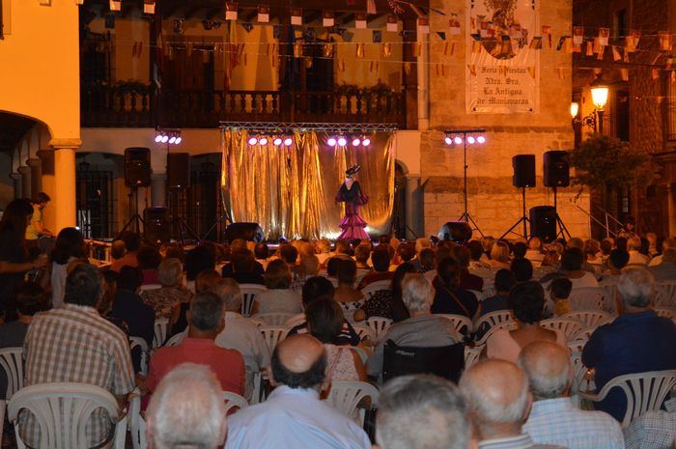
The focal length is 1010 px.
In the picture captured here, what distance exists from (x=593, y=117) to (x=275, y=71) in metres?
8.49

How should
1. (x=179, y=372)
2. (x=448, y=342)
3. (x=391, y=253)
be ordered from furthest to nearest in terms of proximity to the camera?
(x=391, y=253)
(x=448, y=342)
(x=179, y=372)

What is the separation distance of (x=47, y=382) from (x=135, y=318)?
97.3 inches

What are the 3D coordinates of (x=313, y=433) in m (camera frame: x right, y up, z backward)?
(-0.08, -0.72, -3.48)

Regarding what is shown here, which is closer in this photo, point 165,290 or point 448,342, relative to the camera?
point 448,342

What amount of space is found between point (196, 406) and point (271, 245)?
56.2 feet

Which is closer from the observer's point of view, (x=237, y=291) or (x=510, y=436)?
(x=510, y=436)

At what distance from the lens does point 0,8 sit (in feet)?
44.5

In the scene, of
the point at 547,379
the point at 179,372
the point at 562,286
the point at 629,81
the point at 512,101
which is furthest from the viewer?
the point at 629,81

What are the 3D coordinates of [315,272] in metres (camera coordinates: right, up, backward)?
(-0.22, -0.46, -9.62)

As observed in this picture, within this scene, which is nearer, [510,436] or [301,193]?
[510,436]

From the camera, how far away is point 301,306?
24.9 ft

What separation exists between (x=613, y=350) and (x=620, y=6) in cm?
2428

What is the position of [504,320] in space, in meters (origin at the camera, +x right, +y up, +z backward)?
(1.25, -0.72, -7.59)

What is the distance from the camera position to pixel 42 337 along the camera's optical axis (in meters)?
4.81

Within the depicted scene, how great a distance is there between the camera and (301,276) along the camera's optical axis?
9.72 m

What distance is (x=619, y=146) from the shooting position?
22.0 metres

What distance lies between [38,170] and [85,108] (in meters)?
1.54

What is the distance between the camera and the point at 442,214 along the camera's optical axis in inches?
852

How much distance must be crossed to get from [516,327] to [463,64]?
1594 cm

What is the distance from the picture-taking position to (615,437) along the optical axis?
151 inches

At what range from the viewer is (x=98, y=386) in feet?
14.4

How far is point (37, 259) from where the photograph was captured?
877 cm
